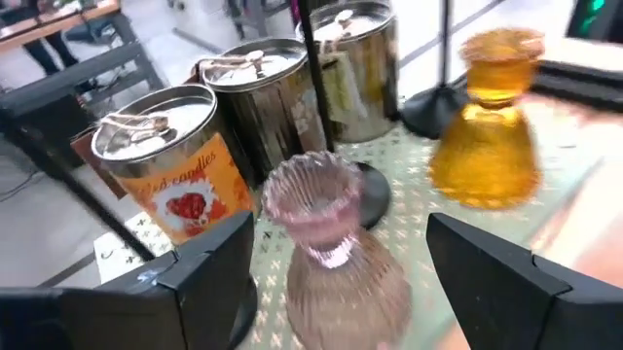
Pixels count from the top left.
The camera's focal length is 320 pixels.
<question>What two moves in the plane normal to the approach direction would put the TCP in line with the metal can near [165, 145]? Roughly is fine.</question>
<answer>I'd say 0.09 meters left and 0.02 meters up.</answer>
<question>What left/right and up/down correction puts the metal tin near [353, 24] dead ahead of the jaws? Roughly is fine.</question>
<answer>You'd go 0.02 meters right and 0.08 meters up.</answer>
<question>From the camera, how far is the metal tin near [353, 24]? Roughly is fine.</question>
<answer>Roughly 0.24 meters from the viewpoint.</answer>
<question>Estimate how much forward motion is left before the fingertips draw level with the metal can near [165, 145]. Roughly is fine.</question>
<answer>I'd say 0.07 meters.</answer>
